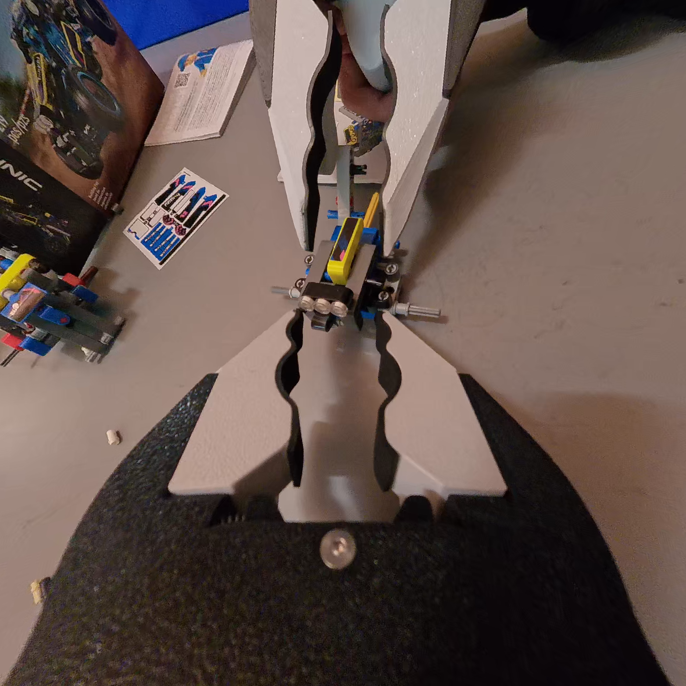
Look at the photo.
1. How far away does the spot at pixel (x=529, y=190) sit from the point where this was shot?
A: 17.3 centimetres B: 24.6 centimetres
A: 17.3 centimetres
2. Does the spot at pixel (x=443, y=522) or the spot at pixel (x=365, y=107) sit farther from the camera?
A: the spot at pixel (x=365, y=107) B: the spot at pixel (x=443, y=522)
A: the spot at pixel (x=365, y=107)
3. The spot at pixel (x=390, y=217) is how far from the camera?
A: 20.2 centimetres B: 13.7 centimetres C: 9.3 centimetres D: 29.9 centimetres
B: 13.7 centimetres
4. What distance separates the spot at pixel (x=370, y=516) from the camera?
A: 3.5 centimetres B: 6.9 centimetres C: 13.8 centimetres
C: 13.8 centimetres
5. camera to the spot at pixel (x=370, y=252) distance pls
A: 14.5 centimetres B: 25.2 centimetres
A: 14.5 centimetres
